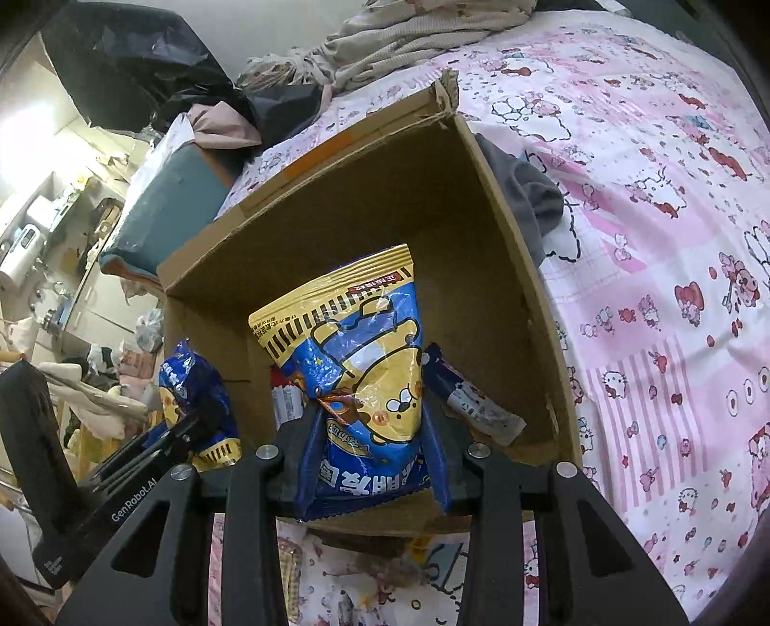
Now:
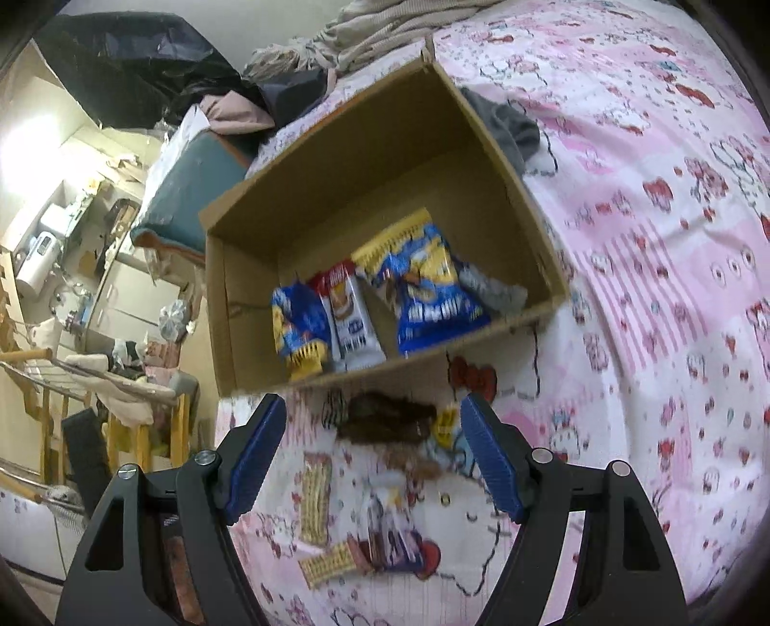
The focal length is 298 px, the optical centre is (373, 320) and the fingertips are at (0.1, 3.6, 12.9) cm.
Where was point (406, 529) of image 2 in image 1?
[376, 624]
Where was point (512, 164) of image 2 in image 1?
[530, 250]
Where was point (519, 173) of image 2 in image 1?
[536, 261]
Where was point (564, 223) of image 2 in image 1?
[579, 329]
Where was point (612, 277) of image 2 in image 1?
[623, 401]
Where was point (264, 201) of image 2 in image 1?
[230, 265]
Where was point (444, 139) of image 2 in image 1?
[453, 202]
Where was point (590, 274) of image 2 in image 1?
[600, 398]
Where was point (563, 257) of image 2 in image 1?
[573, 375]
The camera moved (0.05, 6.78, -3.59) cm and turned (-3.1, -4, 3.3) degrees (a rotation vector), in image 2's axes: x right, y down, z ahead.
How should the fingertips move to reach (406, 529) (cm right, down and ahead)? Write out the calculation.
Match in image 1: (376, 624)
Lens distortion: too large to triangulate
Depth by eye: about 18.3 cm
Right of the camera: about 2.5 cm
Down from the camera: about 15.7 cm
Offset = (right, down, depth) - fingertips = (2.5, 15.7, 18.3) - (0.1, 3.6, 12.9) = (2.4, 12.1, 5.4) cm
Would closing now pinch that exact spot? no
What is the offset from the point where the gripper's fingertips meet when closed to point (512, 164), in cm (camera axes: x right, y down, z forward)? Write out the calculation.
Match in image 1: (530, 250)
Lens distortion: too large to triangulate
Depth by eye: about 21.5 cm
Right of the camera: about 12.3 cm
Down from the camera: about -13.7 cm
Offset = (right, down, depth) - fingertips = (12.3, -13.7, 21.5) - (0.1, 3.6, 12.9) = (12.2, -17.3, 8.6) cm
Would closing now pinch that exact spot? no
